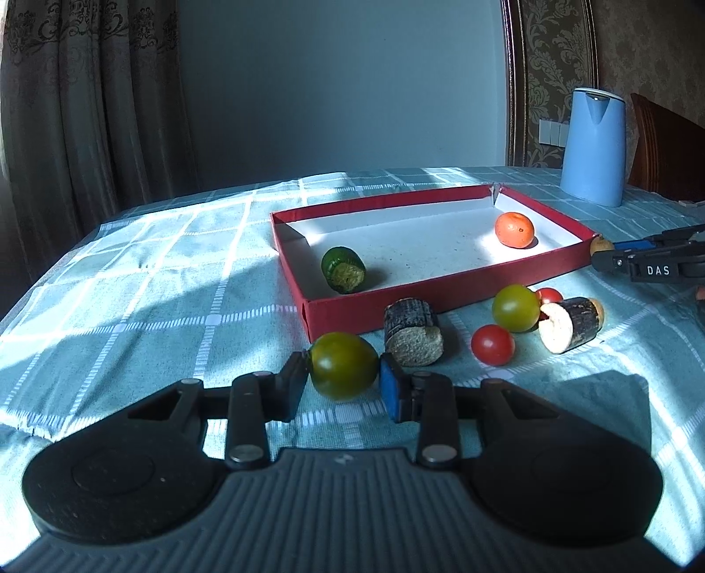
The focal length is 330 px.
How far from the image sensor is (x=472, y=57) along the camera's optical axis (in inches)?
36.12

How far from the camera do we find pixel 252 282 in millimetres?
291

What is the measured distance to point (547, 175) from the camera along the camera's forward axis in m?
0.683

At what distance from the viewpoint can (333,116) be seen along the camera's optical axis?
1.099 meters

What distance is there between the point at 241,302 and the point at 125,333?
106 mm

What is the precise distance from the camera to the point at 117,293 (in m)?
0.282

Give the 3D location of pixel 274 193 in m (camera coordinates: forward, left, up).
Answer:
(0.519, 0.115, 0.142)

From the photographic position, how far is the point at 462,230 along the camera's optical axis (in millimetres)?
369

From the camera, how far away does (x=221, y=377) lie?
188 mm

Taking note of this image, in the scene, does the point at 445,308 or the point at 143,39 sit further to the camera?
the point at 143,39

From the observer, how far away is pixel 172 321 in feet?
0.794

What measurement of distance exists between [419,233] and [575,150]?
1.494 ft

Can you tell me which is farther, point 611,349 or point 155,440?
point 611,349

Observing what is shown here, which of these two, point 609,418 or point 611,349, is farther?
point 611,349

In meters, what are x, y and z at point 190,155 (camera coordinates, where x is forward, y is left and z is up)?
(1.171, 0.629, 0.509)

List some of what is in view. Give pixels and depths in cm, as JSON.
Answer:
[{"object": "green tomato", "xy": [343, 366], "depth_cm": 13.6}, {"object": "red tray", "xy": [440, 290], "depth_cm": 22.3}, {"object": "blue kettle", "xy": [592, 147], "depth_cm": 46.2}, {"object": "orange mandarin", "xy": [514, 229], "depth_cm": 31.2}, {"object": "checked teal tablecloth", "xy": [154, 273], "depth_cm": 31.4}, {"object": "small brown fruit", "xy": [601, 245], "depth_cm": 24.1}]

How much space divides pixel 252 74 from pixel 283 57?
13.4 cm

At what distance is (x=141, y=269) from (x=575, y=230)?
506 millimetres
